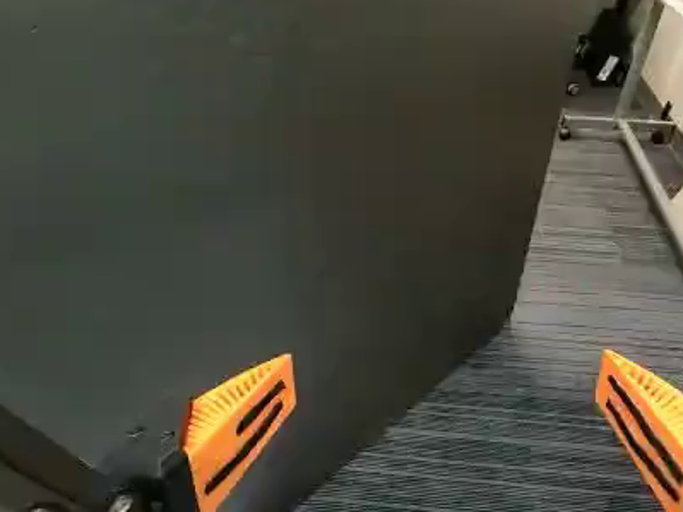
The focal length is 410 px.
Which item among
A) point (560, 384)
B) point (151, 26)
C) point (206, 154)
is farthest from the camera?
point (560, 384)

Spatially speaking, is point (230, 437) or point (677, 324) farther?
point (677, 324)

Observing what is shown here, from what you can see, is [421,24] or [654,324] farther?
[654,324]

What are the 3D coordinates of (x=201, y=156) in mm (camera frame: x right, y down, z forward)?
(-130, -96, 436)

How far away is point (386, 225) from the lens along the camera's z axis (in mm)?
639

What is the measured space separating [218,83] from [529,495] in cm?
98.8

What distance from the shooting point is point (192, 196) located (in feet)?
1.489

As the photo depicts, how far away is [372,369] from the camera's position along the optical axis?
0.836 m

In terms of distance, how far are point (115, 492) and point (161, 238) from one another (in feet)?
1.236

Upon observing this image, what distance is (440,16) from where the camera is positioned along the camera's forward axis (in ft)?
1.615

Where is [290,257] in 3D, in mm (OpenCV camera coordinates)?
(-63, 2, 566)

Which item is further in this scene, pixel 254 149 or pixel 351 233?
pixel 351 233

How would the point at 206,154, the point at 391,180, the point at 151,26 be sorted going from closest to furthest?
1. the point at 151,26
2. the point at 206,154
3. the point at 391,180

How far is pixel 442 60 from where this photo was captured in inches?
20.84

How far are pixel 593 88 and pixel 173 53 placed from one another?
274.6 cm

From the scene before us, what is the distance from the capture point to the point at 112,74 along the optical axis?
366 mm

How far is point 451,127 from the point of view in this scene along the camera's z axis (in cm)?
60.6

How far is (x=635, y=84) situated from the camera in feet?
5.468

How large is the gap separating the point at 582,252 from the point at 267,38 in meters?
1.336

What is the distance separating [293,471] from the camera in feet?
2.836

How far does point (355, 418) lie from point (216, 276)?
53.3 cm

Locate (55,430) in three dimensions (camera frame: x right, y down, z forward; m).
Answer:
(-0.309, 0.194, 0.521)

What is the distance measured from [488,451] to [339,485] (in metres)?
0.365
